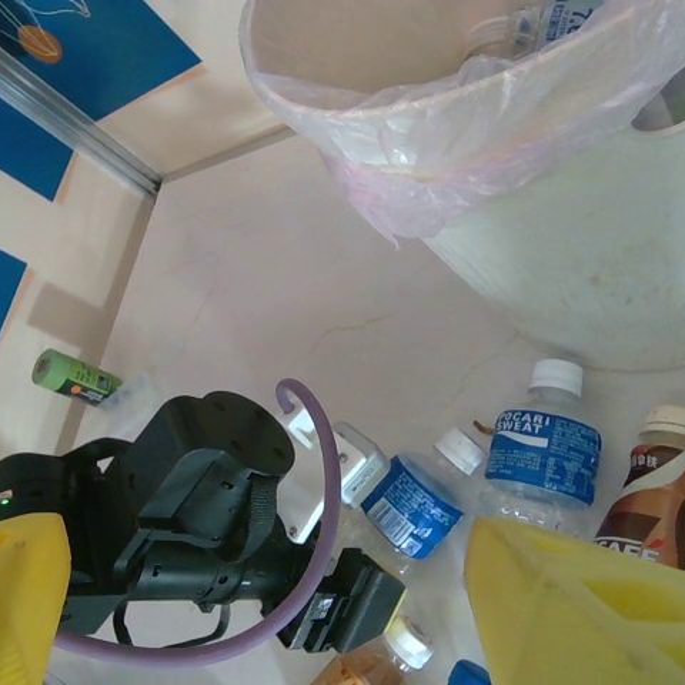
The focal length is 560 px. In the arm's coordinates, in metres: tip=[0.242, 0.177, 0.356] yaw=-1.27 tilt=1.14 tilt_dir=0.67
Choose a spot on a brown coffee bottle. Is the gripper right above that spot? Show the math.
Brown coffee bottle: pixel (662, 485)
Spot straight below the gripper: (631, 640)
Gap right in the image ≈ 0.044 m
Gap up in the image ≈ 0.073 m
Image right, in the arm's axes = (cos(yaw), sin(yaw)) = (cos(-1.27), sin(-1.27)) = (0.296, -0.955)
Image up, in the arm's axes = (-sin(yaw), cos(yaw)) = (0.955, 0.296)
Move = gap right × image right + gap up × image up = 0.044 × (0.296, -0.955) + 0.073 × (0.955, 0.296) = (0.083, -0.020) m
New position = tip + move = (0.242, 0.177) + (0.083, -0.020) = (0.325, 0.157) m
Distance to move = √(0.083² + (-0.020)²) = 0.085 m
Lined up (within 0.02 m)? 0.085 ≥ 0.02, so no
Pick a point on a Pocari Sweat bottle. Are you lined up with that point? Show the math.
Pocari Sweat bottle: pixel (541, 450)
Spot straight below the gripper: (631, 640)
Gap right in the image ≈ -0.009 m
Gap up in the image ≈ 0.101 m
Image right, in the arm's axes = (cos(yaw), sin(yaw)) = (cos(-1.27), sin(-1.27)) = (0.296, -0.955)
Image up, in the arm's axes = (-sin(yaw), cos(yaw)) = (0.955, 0.296)
Move = gap right × image right + gap up × image up = -0.009 × (0.296, -0.955) + 0.101 × (0.955, 0.296) = (0.094, 0.038) m
New position = tip + move = (0.242, 0.177) + (0.094, 0.038) = (0.336, 0.215) m
Distance to move = √(0.094² + 0.038²) = 0.101 m
Lined up (within 0.02 m)? 0.101 ≥ 0.02, so no
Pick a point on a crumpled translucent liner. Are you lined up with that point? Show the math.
Crumpled translucent liner: pixel (434, 157)
Spot straight below the gripper: (631, 640)
Gap right in the image ≈ 0.023 m, ignoring height (the point only appears left of the landing spot because of the viewpoint)
Gap up in the image ≈ 0.141 m
Image right, in the arm's axes = (cos(yaw), sin(yaw)) = (cos(-1.27), sin(-1.27)) = (0.296, -0.955)
Image up, in the arm's axes = (-sin(yaw), cos(yaw)) = (0.955, 0.296)
Move = gap right × image right + gap up × image up = 0.023 × (0.296, -0.955) + 0.141 × (0.955, 0.296) = (0.141, 0.020) m
New position = tip + move = (0.242, 0.177) + (0.141, 0.020) = (0.383, 0.197) m
Distance to move = √(0.141² + 0.020²) = 0.142 m
Lined up (within 0.02 m)? 0.142 ≥ 0.02, so no
